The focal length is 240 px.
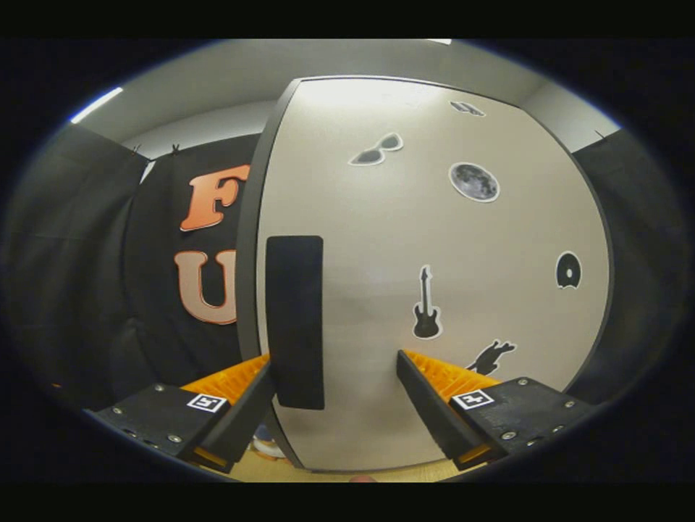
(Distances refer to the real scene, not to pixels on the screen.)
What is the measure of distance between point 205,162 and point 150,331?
0.858m

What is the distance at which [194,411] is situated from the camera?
5.7cm

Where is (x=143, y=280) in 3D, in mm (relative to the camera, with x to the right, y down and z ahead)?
(-835, 86, 672)

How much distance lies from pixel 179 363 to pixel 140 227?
682mm

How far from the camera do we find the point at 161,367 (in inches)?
24.15

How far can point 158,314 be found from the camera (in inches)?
26.24

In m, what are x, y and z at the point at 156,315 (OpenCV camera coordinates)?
(-0.759, 0.239, 0.662)

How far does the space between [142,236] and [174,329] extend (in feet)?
1.609

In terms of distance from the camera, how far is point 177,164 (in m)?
0.801

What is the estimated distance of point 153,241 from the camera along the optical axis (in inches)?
28.39

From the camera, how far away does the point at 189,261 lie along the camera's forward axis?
64.9 centimetres

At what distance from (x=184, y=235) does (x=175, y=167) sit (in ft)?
1.636

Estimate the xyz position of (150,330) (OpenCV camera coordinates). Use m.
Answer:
(-0.787, 0.315, 0.637)

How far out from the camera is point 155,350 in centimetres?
62.4

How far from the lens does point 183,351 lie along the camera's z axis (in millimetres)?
629

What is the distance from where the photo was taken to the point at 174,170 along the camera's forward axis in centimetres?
79.5

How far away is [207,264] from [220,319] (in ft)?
0.680
